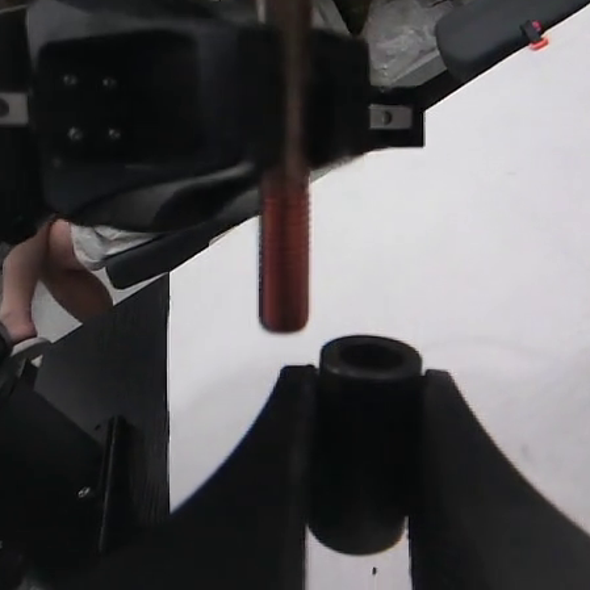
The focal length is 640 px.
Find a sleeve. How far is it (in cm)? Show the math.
Location: (365, 459)
Endpoints: (361, 555), (369, 336)
Apparent size = √((369 - 361)² + (555 - 336)²) = 219 px
Actual size ≈ 3.6 cm
Depth = focal length · actual size / apparent size = 640 · 3.6 / 219 = 10.5 cm
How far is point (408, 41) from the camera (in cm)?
223.3
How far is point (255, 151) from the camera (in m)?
0.111
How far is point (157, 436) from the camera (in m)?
0.468
